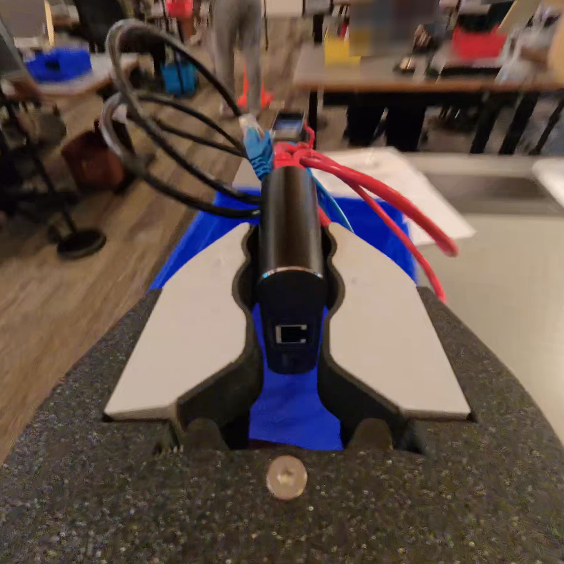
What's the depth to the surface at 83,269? 174.0 cm
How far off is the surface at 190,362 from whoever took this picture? 7.4 cm
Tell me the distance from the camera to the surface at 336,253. 10.6 cm
